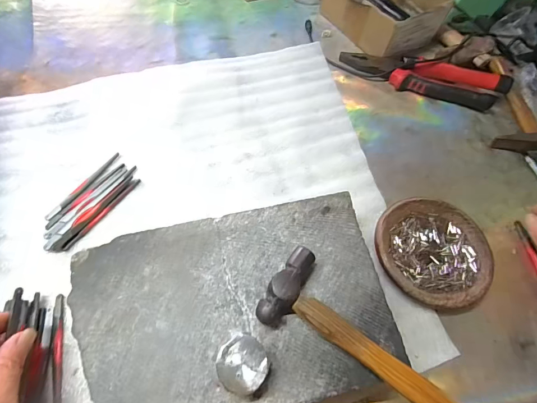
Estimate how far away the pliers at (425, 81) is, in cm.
46.8
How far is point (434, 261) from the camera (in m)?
0.325
